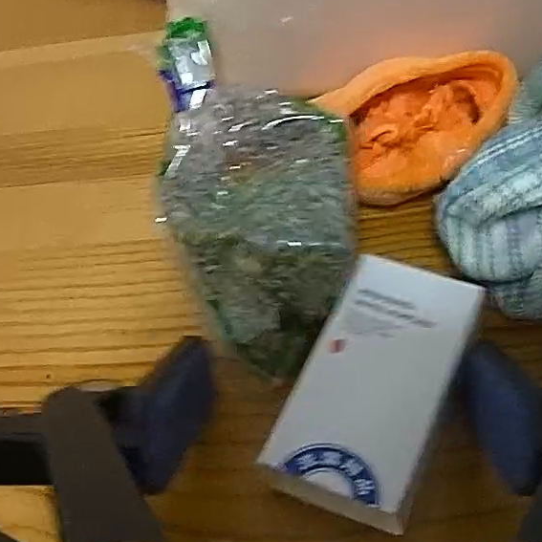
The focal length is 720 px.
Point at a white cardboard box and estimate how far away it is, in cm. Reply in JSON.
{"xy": [347, 446], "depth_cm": 13.9}
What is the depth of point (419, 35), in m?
0.196
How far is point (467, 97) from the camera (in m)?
0.207
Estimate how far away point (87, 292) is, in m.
0.180
